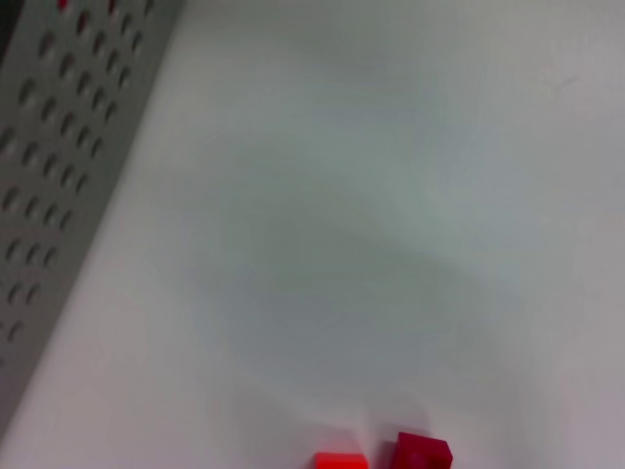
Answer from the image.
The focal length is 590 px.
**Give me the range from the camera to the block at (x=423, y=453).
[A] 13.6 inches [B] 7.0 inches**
B

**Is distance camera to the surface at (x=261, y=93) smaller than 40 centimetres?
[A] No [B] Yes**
B

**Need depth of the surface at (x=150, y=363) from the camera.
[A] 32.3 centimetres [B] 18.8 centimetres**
B

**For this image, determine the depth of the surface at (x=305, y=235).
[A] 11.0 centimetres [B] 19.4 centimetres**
B

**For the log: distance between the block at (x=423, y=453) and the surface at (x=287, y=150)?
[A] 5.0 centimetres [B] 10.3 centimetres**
B

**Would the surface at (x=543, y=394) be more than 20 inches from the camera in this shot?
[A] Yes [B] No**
B

